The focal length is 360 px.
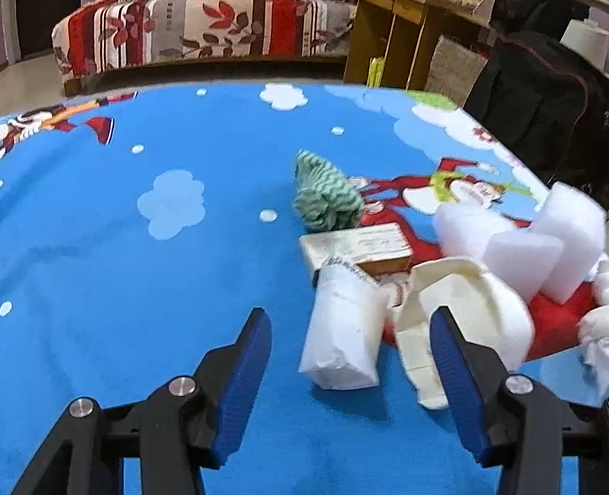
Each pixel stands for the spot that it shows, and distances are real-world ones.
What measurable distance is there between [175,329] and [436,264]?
0.15m

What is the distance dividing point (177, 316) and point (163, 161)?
16.8 centimetres

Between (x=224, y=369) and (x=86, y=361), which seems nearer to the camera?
(x=224, y=369)

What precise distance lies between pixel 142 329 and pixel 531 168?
90.1 cm

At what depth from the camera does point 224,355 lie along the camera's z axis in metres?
0.09

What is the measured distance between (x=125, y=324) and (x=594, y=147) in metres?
0.93

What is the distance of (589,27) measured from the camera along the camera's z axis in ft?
2.08

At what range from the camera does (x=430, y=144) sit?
37.4cm

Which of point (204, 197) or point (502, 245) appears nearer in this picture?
point (502, 245)

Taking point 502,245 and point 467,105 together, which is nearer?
point 502,245

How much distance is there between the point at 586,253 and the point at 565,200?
0.04 meters

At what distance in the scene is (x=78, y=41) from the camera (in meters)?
1.56

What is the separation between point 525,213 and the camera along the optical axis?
0.30 m

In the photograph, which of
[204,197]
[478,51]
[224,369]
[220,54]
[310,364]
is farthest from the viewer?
[220,54]

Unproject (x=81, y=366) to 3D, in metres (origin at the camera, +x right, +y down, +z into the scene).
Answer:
(-0.125, 0.066, 0.164)

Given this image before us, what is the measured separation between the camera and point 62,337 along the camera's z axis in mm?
174

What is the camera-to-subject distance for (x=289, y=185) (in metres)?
0.29

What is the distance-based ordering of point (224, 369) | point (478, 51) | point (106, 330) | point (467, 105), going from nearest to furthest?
1. point (224, 369)
2. point (106, 330)
3. point (467, 105)
4. point (478, 51)

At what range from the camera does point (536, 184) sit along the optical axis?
342 millimetres

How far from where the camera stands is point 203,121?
364 mm

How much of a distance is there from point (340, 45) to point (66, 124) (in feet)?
6.69

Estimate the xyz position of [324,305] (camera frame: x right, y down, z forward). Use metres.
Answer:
(0.009, 0.028, 0.175)

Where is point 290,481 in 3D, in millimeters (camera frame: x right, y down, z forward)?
(-9, 105, 138)
